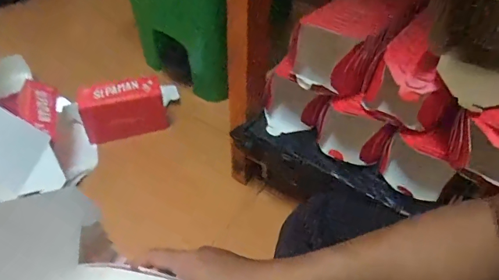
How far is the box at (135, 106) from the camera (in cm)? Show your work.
Endpoints: (80, 118), (180, 96)
True span: about 22.4 cm
Apparent span = sqrt((180 - 80)^2 + (118 - 96)^2) = 102 px
Focal length: about 380 px
Depth = focal length * true span / apparent span = 380 * 22.4 / 102 = 83.5 cm
